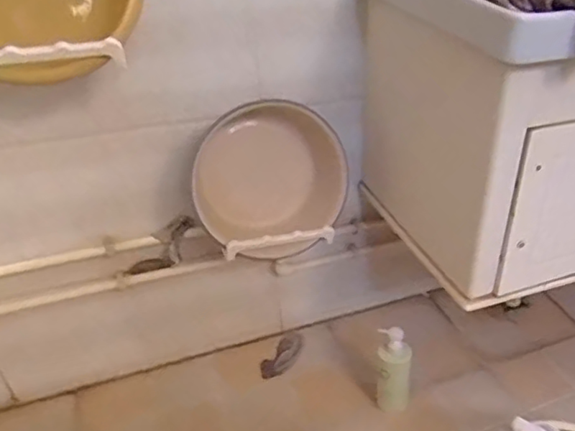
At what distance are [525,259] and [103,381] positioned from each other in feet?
3.250

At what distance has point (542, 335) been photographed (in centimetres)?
141.4

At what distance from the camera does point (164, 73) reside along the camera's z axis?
1.039 meters

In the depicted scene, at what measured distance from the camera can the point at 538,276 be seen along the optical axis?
3.068ft

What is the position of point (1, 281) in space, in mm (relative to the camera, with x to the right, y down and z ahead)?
(-527, 130, 1142)

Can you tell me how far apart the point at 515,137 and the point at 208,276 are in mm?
740

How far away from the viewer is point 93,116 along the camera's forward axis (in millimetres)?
1071

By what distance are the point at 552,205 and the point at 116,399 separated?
1.036m

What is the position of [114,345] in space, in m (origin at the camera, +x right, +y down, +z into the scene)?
(-0.386, 0.302, 1.341)

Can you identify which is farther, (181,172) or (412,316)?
(412,316)

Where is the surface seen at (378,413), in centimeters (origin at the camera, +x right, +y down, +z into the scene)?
(19.7, 43.0, 118.7)

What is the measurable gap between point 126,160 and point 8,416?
2.115 feet

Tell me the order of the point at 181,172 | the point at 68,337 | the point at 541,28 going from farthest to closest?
the point at 68,337 > the point at 181,172 > the point at 541,28

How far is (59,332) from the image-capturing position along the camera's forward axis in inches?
49.83

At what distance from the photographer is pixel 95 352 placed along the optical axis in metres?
1.332

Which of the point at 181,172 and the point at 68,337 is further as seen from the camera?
the point at 68,337

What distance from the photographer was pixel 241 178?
1.134m

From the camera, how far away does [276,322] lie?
1.417 metres

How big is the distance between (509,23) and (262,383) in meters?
0.955

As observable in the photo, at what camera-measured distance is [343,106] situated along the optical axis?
1183mm

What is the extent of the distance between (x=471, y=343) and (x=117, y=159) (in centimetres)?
93.9

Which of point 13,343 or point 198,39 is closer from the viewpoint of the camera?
point 198,39

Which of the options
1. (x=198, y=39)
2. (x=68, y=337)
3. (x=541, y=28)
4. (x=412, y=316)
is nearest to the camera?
(x=541, y=28)
